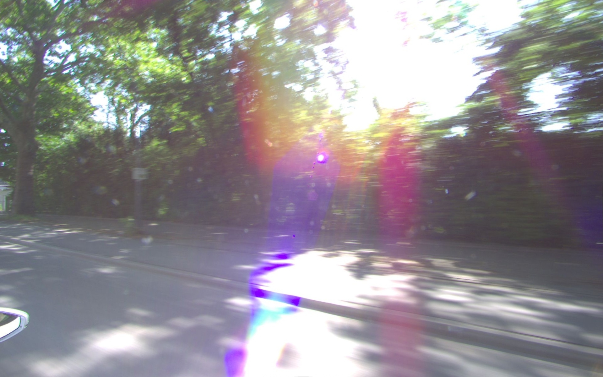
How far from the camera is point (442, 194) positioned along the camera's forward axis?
8.86 m

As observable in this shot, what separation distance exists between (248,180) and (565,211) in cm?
1015

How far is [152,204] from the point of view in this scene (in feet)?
55.2

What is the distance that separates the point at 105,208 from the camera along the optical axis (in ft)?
64.2

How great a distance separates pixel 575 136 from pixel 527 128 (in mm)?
1014

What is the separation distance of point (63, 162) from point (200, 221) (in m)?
14.6

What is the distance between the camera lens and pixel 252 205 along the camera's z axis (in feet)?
41.7

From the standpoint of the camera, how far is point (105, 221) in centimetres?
1743

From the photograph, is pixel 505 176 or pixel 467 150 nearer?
pixel 505 176

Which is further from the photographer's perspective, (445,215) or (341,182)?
(341,182)

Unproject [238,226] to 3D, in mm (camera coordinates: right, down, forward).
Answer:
(-2735, 1369, 13401)

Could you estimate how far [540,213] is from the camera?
26.0 ft

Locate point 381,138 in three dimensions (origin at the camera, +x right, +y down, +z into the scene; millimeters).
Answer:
(3190, -2157, 12331)

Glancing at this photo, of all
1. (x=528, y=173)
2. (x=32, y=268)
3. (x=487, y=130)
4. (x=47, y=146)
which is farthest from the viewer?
(x=47, y=146)

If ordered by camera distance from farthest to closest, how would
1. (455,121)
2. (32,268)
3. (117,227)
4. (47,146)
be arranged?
(47,146) → (117,227) → (455,121) → (32,268)

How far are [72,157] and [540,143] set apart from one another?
89.0 feet

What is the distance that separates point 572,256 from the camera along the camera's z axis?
7266 mm

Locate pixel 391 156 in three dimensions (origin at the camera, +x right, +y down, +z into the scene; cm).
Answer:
(294, -118, 1015)

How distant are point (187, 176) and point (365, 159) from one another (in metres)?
8.47

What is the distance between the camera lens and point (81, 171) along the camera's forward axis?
21.7 meters

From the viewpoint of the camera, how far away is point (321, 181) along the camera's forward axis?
12.2 meters

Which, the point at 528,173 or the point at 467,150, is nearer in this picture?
the point at 528,173

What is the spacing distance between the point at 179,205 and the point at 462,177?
1253 cm
